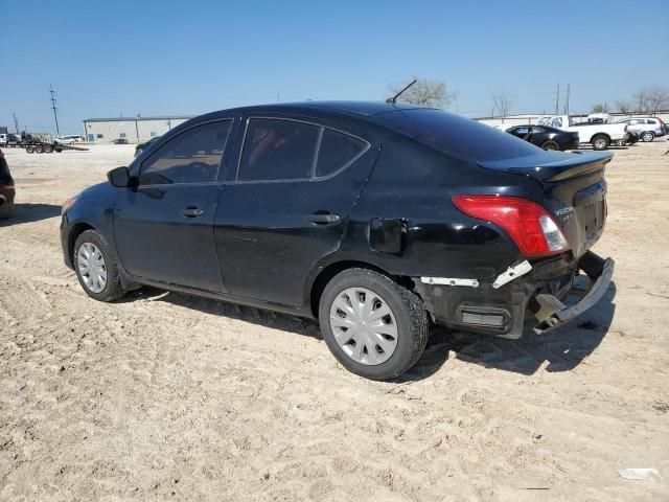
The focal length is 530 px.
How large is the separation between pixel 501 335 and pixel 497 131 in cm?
169

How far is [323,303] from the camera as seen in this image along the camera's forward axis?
11.3ft

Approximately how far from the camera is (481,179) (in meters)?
2.92

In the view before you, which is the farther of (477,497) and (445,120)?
(445,120)

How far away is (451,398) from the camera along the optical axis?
315cm

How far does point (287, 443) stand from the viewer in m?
2.77

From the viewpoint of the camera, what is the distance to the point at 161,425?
9.78 feet

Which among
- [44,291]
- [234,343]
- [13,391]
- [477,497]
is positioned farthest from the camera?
[44,291]

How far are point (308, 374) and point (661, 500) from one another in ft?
6.58

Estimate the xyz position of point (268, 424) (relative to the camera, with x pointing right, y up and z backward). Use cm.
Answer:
(-37, -96, -296)

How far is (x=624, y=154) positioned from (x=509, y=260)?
2363cm

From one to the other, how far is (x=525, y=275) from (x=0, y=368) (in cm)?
348

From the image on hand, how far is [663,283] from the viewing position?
508cm

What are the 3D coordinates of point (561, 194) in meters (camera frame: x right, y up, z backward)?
(1.27, 0.32, -2.99)

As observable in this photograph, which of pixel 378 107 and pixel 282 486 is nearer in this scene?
pixel 282 486

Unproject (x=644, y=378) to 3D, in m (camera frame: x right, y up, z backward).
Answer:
(1.92, -0.79, -3.32)

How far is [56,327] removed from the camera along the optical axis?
4.42 meters

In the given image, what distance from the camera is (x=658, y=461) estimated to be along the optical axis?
2520 millimetres

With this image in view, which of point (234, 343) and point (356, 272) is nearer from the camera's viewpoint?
point (356, 272)

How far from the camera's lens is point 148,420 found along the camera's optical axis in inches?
119

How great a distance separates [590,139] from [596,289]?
25822 millimetres

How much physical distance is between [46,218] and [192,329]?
23.3 ft

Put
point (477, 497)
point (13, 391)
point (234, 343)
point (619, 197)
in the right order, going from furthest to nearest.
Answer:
point (619, 197) → point (234, 343) → point (13, 391) → point (477, 497)
